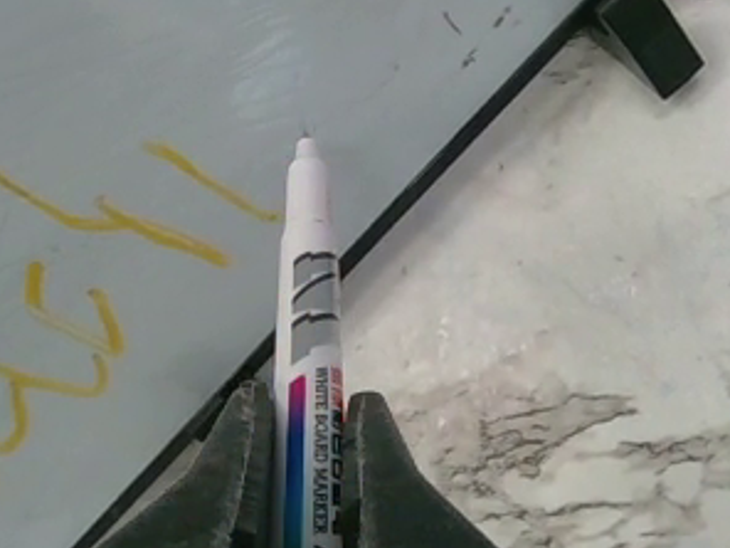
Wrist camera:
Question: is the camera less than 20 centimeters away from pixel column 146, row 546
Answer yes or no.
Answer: yes

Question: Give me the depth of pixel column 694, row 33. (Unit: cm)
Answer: roughly 24.3 centimeters

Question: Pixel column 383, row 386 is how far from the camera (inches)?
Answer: roughly 10.3 inches

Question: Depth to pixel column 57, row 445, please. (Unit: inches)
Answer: roughly 9.5 inches

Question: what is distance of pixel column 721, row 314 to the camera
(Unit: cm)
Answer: roughly 22.9 centimeters

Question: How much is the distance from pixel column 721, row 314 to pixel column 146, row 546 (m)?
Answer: roughly 0.175 meters

